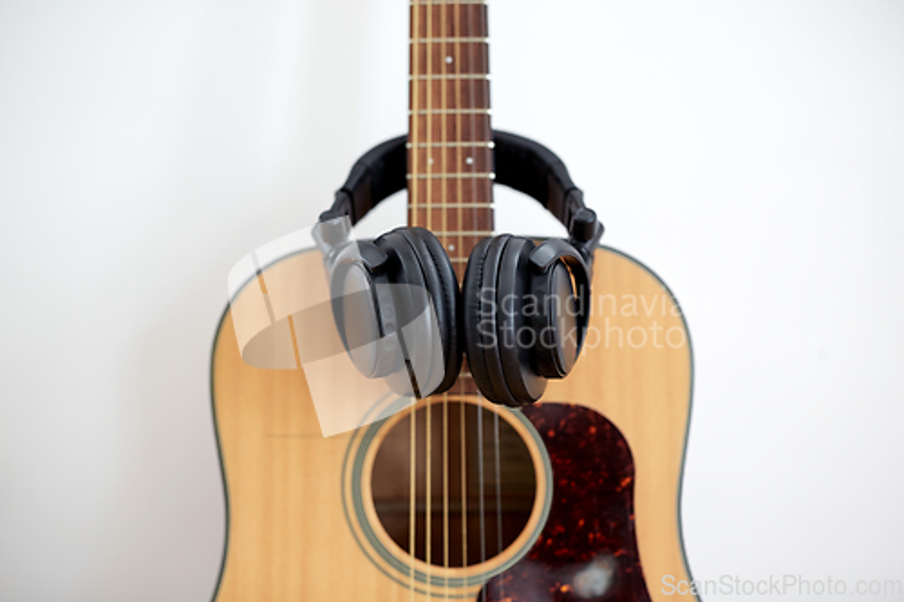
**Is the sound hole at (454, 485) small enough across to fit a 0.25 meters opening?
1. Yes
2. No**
1. Yes

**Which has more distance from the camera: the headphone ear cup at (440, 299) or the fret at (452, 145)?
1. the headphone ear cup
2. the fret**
2. the fret

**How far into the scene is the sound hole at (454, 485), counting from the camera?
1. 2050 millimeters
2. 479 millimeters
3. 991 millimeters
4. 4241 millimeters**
2. 479 millimeters

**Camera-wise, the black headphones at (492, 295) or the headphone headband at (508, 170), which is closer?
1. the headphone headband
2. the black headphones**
2. the black headphones

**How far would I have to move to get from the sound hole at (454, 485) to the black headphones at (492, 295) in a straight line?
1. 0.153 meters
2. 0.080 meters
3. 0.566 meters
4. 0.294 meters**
1. 0.153 meters

